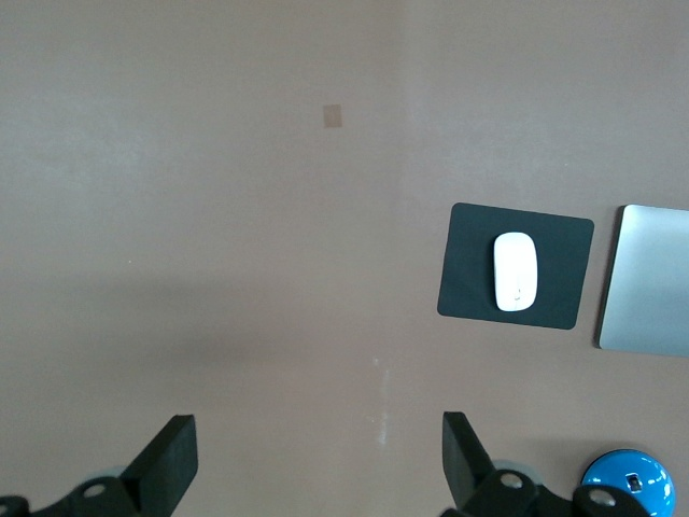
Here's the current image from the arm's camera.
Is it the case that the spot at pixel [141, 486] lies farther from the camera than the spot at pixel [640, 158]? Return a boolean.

False

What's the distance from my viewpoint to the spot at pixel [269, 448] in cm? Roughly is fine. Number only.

62

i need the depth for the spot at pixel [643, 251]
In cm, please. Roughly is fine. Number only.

59

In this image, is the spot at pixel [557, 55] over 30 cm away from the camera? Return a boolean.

True

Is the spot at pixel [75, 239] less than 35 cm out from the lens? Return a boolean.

False

